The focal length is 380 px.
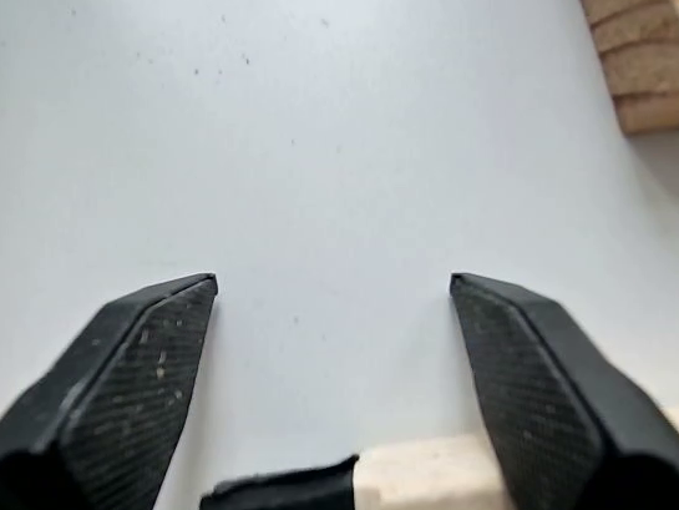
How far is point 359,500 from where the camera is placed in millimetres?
80

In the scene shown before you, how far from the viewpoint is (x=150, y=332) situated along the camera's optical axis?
7.0 cm

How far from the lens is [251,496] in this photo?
0.089 metres

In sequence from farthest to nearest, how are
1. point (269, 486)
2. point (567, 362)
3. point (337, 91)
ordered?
point (337, 91) → point (269, 486) → point (567, 362)

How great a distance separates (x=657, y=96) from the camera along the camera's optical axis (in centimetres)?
9.4

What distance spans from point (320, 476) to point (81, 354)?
6.0cm

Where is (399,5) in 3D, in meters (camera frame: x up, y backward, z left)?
(0.075, -0.115, -0.018)

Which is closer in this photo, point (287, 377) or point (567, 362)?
point (567, 362)

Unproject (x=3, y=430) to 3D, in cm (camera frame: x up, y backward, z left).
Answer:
(-2.4, -5.2, 4.7)

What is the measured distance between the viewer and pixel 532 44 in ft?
0.368

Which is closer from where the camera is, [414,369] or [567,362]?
[567,362]

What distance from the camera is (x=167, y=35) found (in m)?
0.117

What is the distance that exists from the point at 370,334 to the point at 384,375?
1.1 centimetres

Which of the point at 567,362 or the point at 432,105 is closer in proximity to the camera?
the point at 567,362

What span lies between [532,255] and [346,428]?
0.224 feet

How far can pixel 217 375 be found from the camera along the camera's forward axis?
0.101 m

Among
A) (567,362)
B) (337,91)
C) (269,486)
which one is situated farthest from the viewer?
(337,91)

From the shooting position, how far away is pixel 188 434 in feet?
0.323

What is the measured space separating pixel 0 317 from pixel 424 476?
0.119 m

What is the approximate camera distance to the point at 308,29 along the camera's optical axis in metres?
0.115

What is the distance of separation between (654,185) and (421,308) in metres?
0.074

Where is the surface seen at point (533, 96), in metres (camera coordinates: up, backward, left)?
(0.046, -0.110, -0.056)

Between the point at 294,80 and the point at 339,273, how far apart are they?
59 millimetres
